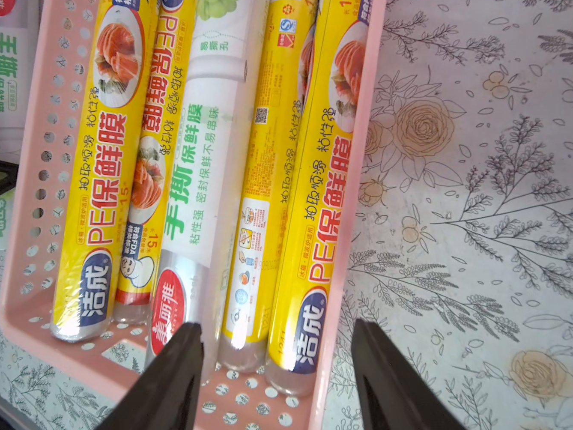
**Measure the sideways offset of the pink basket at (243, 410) from the jaws. Measure in cm.**
2.0 centimeters to the left

**After going 9 centimeters forward, am I still short of the pink basket? Reply YES or NO.**
NO

